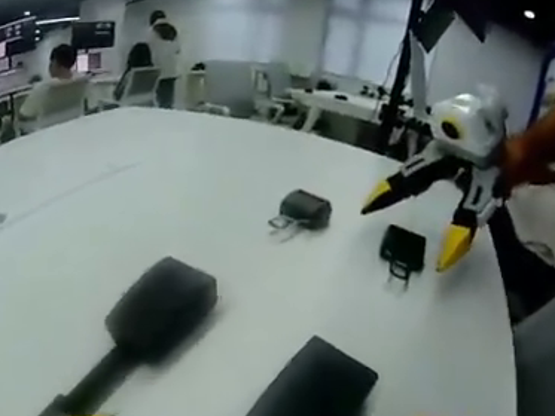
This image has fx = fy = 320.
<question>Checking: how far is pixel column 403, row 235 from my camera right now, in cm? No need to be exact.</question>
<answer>~32 cm.</answer>
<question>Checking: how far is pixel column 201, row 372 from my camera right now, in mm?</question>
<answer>~169 mm.</answer>
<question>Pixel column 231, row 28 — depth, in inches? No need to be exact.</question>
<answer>~178 in.</answer>
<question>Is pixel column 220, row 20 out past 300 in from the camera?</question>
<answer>Nope.</answer>
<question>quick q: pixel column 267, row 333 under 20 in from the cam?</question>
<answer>Yep.</answer>
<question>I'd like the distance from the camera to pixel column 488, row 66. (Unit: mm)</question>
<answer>~2919 mm.</answer>
